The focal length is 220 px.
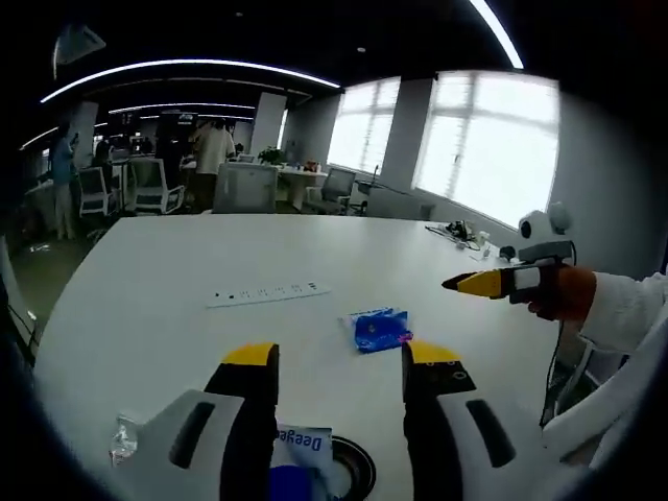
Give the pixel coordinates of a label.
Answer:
[302,446]

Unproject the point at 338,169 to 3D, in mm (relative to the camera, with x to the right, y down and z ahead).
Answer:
(-29, -1144, 3079)

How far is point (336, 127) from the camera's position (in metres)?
4.106

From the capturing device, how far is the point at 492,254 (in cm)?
123.2

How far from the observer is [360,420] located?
23.7cm

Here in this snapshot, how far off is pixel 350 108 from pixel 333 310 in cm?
438.1

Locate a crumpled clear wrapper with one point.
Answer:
(123,438)

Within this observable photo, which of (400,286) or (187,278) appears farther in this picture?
(400,286)

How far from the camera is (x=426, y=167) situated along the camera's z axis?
2.546 m

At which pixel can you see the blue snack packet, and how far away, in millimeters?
(377, 329), 415 millimeters

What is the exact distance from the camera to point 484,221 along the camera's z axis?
1.930 m

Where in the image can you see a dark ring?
[350, 463]

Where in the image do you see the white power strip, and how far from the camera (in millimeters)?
(268,293), 464 millimeters

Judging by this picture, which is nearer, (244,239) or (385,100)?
(244,239)

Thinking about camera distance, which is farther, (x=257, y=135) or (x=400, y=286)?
(x=257, y=135)

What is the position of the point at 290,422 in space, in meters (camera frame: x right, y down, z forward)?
(-0.065, 0.228, 0.216)

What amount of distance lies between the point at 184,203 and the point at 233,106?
13.796ft

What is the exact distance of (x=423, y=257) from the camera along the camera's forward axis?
0.877 meters

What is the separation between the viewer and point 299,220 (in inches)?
38.49

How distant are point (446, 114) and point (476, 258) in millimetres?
2150

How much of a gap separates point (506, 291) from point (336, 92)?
5.206 metres

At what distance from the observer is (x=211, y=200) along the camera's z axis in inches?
92.12
